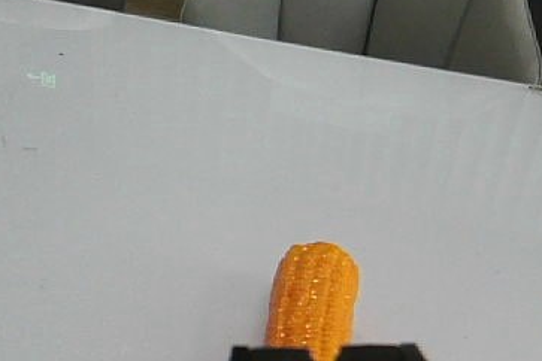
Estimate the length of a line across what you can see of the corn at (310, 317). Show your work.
True size ≈ 4.2 cm
Edges: (269, 311), (353, 324)
Apparent size = √((353 - 269)² + (324 - 311)²) = 85 px
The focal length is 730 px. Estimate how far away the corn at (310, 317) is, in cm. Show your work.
Distance = focal length · true size / apparent size = 730 · 4.2 / 85 = 36.1 cm
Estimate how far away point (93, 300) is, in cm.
40.2
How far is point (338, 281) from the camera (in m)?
0.38
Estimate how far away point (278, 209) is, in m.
0.52
